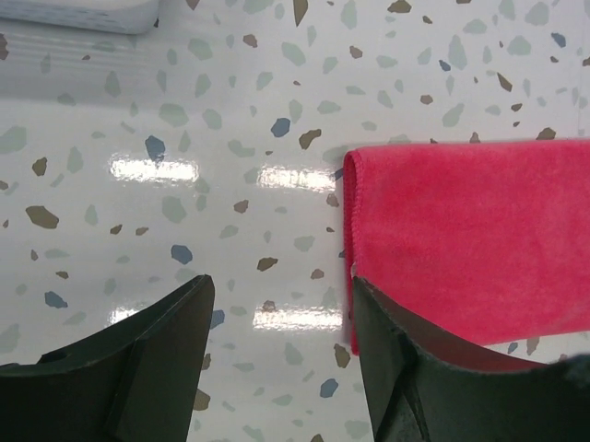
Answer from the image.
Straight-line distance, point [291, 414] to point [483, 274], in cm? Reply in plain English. The distance of point [291, 414] from point [483, 274] is about 18.0 centimeters.
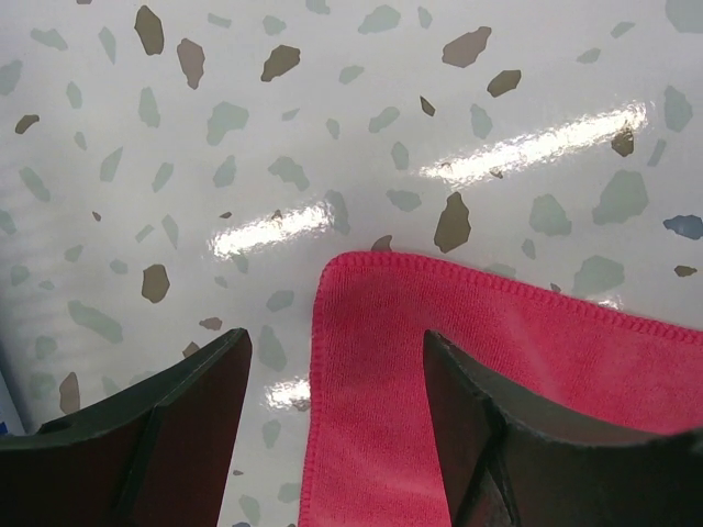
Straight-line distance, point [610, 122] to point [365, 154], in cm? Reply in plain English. The distance of point [610, 122] from point [365, 154] is about 9.8 centimeters.
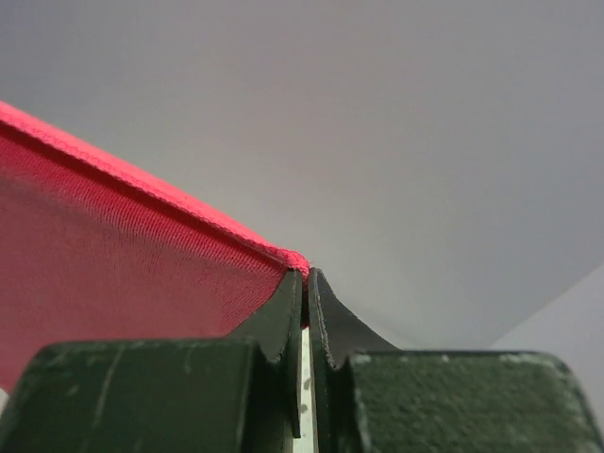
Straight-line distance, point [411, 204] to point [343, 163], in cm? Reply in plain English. The distance of point [411, 204] from point [343, 163] is about 13.2 centimeters.
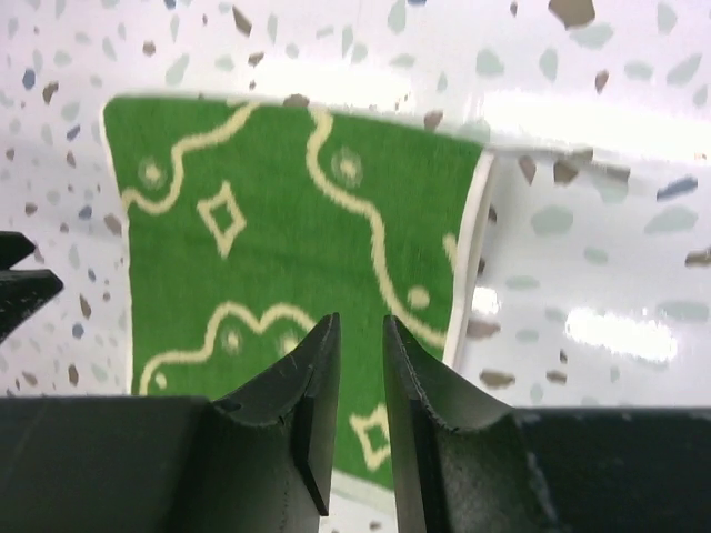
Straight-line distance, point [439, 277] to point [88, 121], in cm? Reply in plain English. The distance of point [439, 277] from point [88, 121] is about 27.1 centimeters.
